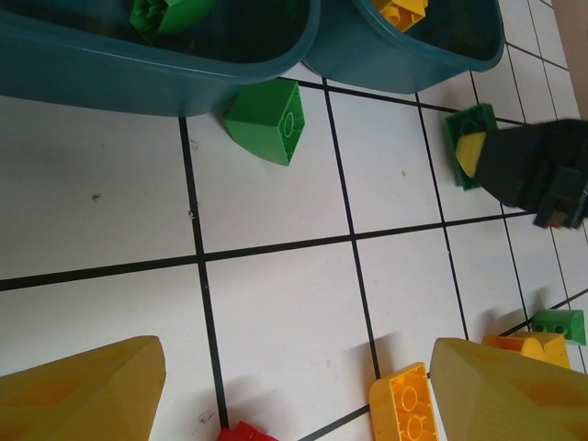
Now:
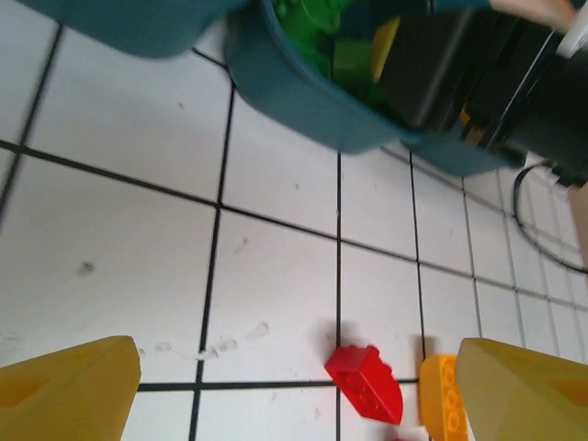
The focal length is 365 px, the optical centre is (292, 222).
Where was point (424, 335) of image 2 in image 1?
[373, 340]
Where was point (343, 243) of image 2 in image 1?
[210, 259]
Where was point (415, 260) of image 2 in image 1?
[349, 236]
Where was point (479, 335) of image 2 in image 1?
[456, 301]
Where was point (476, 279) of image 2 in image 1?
[446, 225]
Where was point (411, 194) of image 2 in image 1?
[330, 136]
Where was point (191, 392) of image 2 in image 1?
out of view
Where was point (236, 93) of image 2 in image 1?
out of view
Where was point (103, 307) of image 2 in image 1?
out of view
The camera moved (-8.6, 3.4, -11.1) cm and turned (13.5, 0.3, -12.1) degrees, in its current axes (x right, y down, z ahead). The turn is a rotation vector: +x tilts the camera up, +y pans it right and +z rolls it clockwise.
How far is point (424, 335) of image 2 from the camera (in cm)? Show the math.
In image 1: (373, 340)
Lens distortion: small
Without the rotation = (373, 340) rotated by (-13.5, -0.3, 12.1) degrees = (341, 461)
Disparity in y = 461 - 335 = 126 px
Pixels from centre = 461 - 222 = 239 px
Depth = (focal length * move down - pixels from centre * move ahead) / disparity = (365 * 3.4 - 239 * (-11.1)) / 126 = (1241 - (-2652.9)) / 126 = 3893.9 / 126 = 30.9 cm
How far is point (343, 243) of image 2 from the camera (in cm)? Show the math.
In image 1: (210, 259)
Lens distortion: small
Without the rotation = (210, 259) rotated by (-13.5, -0.3, 12.1) degrees = (188, 329)
Disparity in x = 188 - 343 = -155 px
Pixels from centre = 188 - 292 = -104 px
Depth = (focal length * move right - pixels from centre * move ahead) / disparity = (365 * (-8.6) - (-104) * (-11.1)) / (-155) = (-3139 - 1154.4) / (-155) = -4293.4 / (-155) = 27.7 cm
